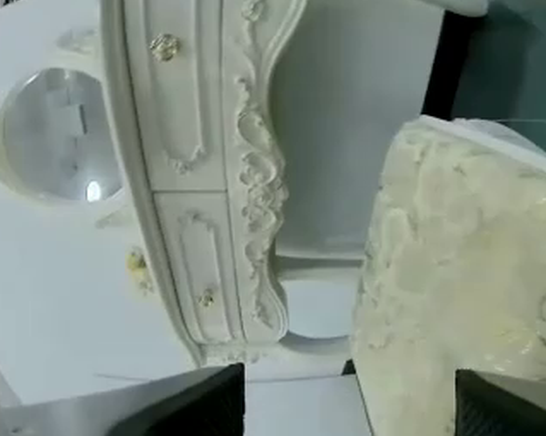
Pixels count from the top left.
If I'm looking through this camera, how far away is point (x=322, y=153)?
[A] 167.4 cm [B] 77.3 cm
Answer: B
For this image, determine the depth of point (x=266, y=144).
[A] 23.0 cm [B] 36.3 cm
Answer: B
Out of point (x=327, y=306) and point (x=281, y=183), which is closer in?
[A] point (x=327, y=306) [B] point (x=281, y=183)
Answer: B
